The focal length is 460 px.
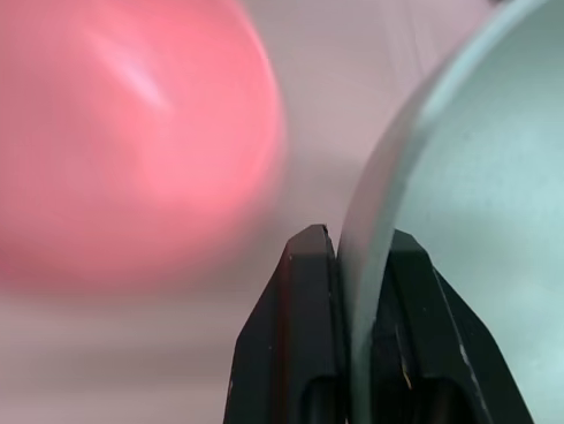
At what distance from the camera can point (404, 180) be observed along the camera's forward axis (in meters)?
0.065

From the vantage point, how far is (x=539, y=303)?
127 mm

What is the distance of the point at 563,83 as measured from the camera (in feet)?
0.358

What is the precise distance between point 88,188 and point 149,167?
25 millimetres

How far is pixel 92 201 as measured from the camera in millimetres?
174

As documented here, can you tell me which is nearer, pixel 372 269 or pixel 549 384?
pixel 372 269

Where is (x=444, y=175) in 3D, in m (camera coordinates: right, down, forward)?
(0.040, -0.009, 0.109)

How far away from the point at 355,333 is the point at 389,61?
0.920ft

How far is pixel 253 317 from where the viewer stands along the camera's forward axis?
0.225 ft

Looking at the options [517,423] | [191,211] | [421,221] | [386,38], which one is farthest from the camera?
[386,38]

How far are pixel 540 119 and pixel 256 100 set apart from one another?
0.437ft

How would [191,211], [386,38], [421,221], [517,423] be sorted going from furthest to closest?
[386,38]
[191,211]
[421,221]
[517,423]

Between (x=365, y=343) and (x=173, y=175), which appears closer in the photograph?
(x=365, y=343)

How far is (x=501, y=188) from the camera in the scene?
11.7cm

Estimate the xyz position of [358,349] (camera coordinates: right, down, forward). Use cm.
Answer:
(1.1, 2.0, 6.7)

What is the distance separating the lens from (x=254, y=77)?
219 mm

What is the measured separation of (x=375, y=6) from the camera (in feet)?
1.053

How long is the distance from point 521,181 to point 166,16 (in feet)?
0.551

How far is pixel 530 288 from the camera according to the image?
125 millimetres

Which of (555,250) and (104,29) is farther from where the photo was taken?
(104,29)

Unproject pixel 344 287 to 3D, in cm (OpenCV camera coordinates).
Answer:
(1.0, 1.2, 7.3)
